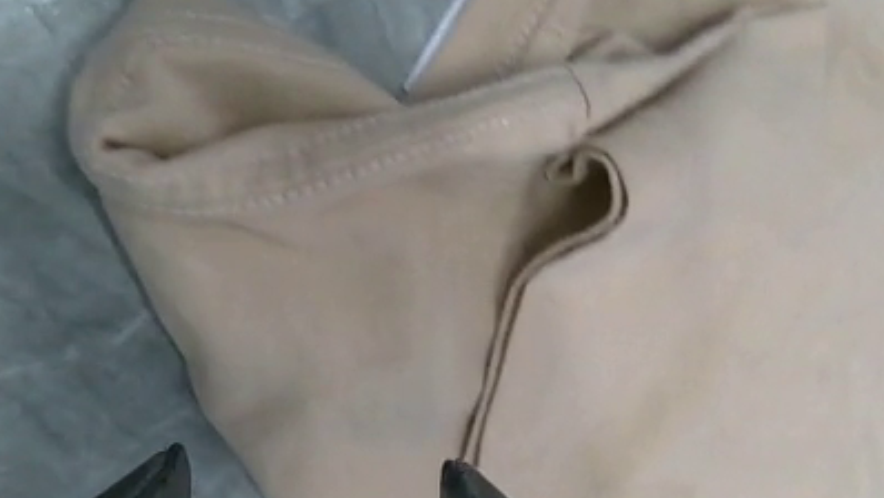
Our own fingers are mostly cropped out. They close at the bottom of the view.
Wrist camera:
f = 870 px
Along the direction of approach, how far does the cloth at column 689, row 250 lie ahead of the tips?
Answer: 0.118 m
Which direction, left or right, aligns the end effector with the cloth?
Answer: right
